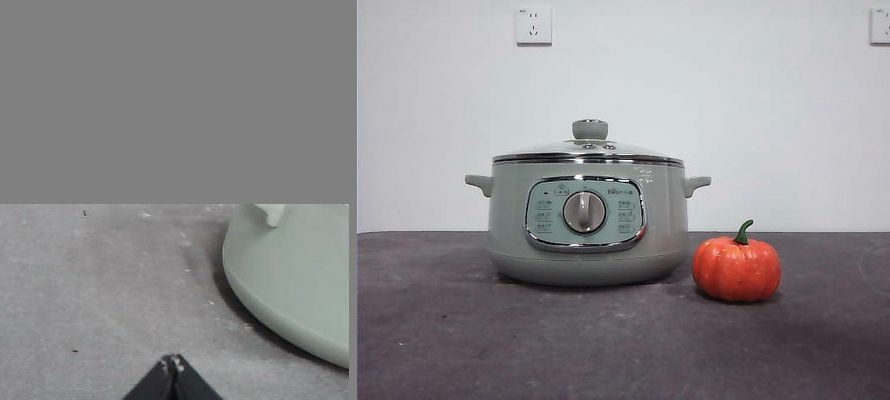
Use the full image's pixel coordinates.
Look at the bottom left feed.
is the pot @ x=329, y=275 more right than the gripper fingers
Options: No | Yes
Yes
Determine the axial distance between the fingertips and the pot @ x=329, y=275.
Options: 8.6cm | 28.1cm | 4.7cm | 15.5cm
15.5cm
